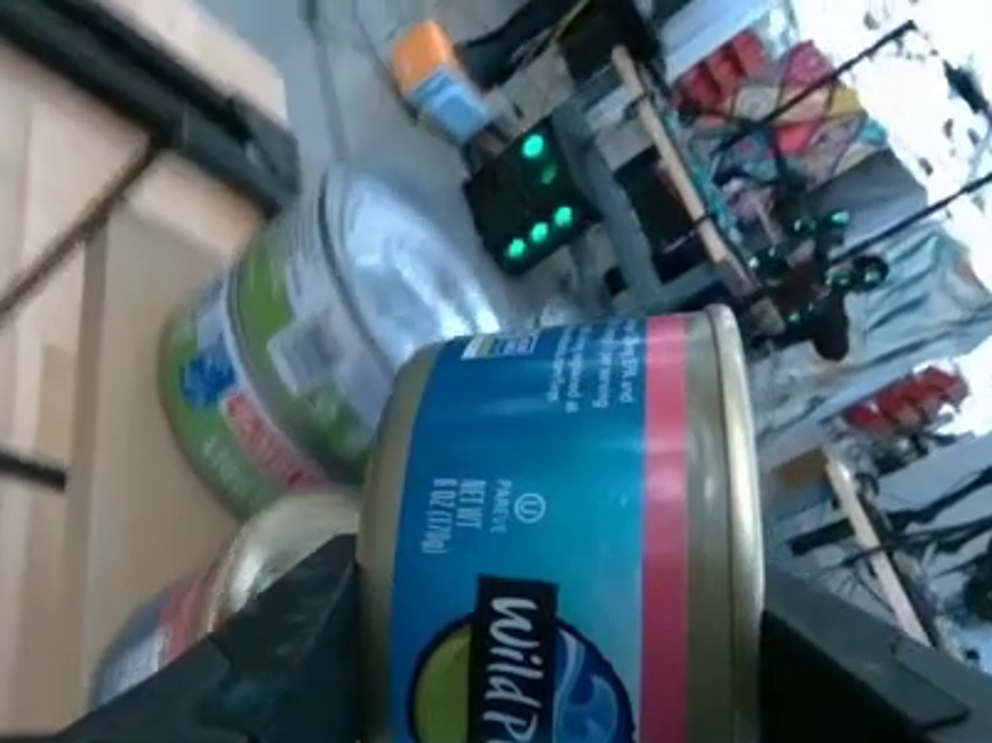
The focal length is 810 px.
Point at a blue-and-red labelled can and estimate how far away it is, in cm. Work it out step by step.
Position in the image: (563, 551)
Edge pixels: (365, 606), (762, 596)
Size in the image = √((762 − 365)² + (606 − 596)²) = 397 px
True size ≈ 4.2 cm
Distance = focal length × true size / size in the image = 810 × 4.2 / 397 = 8.6 cm
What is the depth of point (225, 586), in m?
0.138
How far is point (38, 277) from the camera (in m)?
0.237
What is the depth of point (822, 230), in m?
3.386
